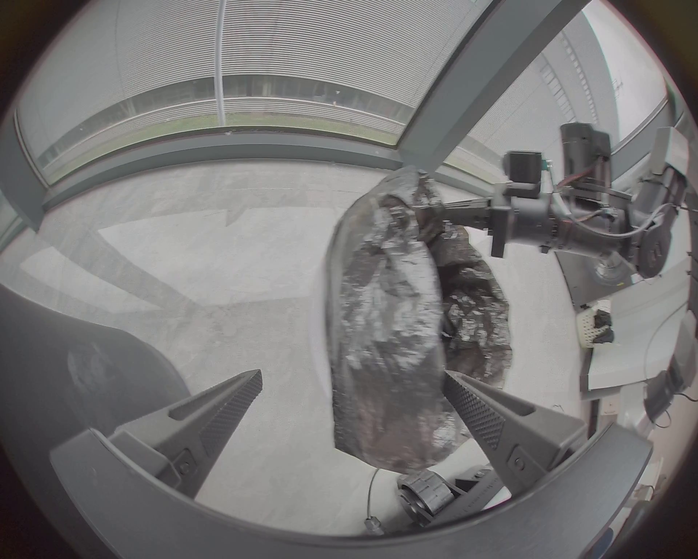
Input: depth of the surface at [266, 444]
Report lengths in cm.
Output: 24.3 cm
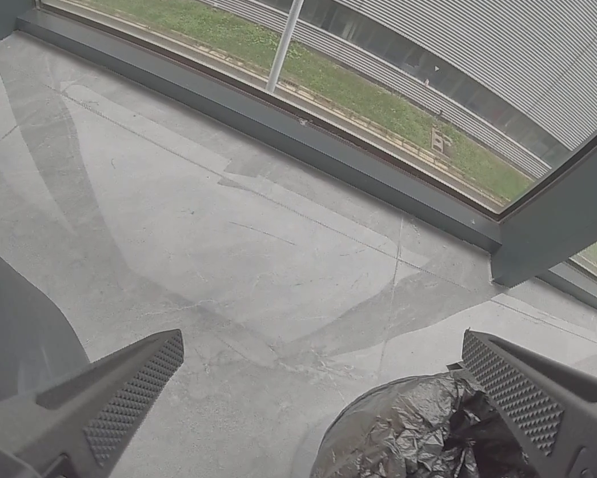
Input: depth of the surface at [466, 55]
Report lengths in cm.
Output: 38.0 cm
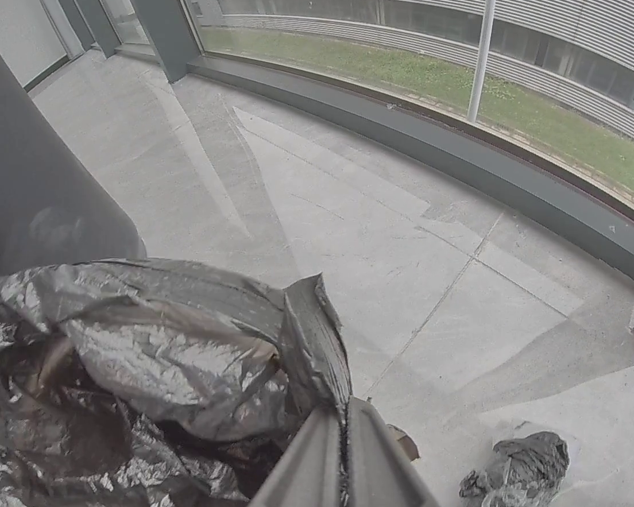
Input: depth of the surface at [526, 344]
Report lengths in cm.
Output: 31.2 cm
